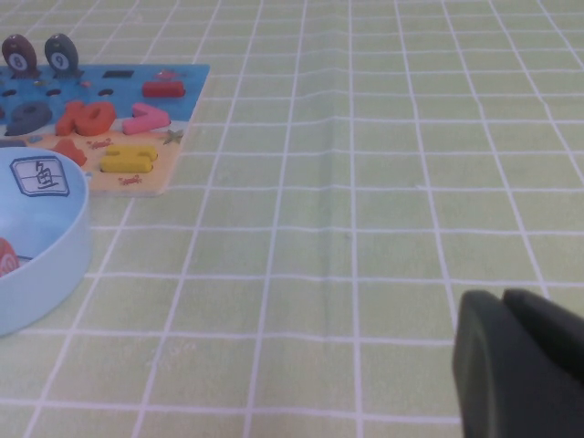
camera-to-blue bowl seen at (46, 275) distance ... 26.9 centimeters
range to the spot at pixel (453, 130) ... 39.9 centimeters
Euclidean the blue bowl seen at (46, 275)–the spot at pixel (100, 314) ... 3.7 centimeters
